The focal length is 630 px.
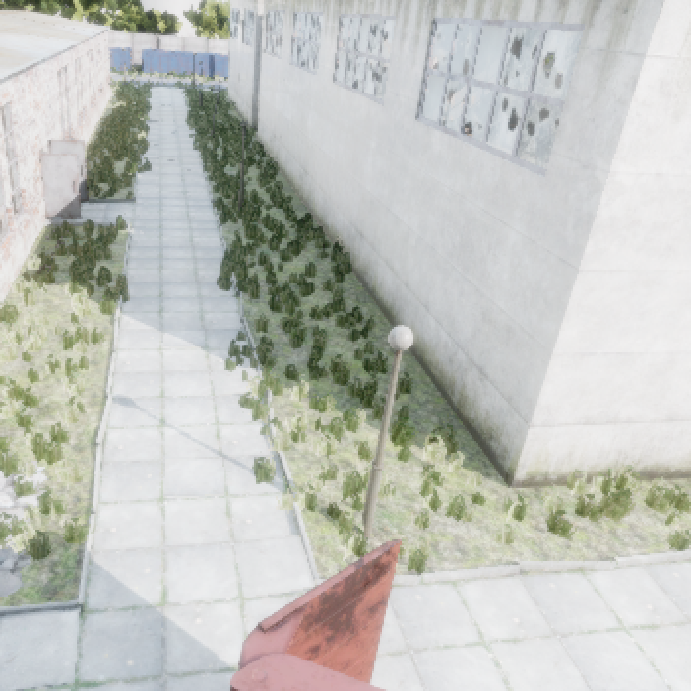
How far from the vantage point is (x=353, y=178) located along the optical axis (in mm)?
19431

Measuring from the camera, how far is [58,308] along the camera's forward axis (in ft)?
49.2

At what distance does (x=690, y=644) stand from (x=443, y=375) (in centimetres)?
630

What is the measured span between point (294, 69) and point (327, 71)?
6.12 metres

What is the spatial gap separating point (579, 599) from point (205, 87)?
6058cm

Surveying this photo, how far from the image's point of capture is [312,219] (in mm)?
23158

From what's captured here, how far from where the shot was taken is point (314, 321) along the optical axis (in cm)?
1606

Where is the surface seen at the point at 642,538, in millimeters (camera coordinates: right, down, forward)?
(4584, 3030, 10421)

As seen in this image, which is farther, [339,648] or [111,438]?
[111,438]

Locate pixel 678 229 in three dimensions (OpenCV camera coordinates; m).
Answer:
(4.58, -1.62, 9.40)

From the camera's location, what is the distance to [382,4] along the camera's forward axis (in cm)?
1676

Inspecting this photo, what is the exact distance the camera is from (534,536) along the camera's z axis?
1009 cm

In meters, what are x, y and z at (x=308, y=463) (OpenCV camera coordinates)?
(-0.70, 2.05, 10.91)

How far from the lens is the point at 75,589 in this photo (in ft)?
25.9

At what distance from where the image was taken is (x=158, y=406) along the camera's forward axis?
11825mm

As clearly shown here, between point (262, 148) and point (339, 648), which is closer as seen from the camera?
point (339, 648)

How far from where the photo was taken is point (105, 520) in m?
9.02

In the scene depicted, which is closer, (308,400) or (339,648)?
(339,648)

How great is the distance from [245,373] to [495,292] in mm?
5111

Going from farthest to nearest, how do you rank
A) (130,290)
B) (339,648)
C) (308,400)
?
1. (130,290)
2. (308,400)
3. (339,648)

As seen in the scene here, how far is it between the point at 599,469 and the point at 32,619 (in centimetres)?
919

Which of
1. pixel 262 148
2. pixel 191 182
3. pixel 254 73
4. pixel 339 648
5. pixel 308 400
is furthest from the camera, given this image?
pixel 254 73

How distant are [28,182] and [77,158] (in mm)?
4660
